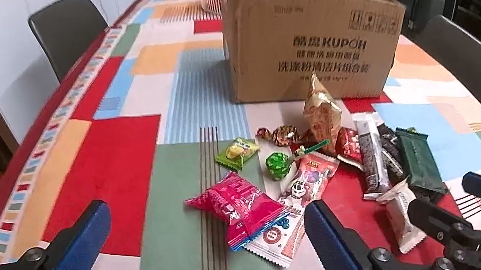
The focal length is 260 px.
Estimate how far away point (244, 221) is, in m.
0.180
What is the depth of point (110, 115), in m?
0.332
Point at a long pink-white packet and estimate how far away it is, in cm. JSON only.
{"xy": [293, 203], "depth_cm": 20.5}
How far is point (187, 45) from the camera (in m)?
0.493
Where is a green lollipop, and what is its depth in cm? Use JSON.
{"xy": [277, 163], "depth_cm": 22.8}
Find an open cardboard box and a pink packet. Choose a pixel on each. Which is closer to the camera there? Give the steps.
Open cardboard box: at (310, 37), depth ≈ 26.3 cm
Pink packet: at (239, 207), depth ≈ 18.5 cm
Depths: 18.5 < 26.3
Closer: pink packet
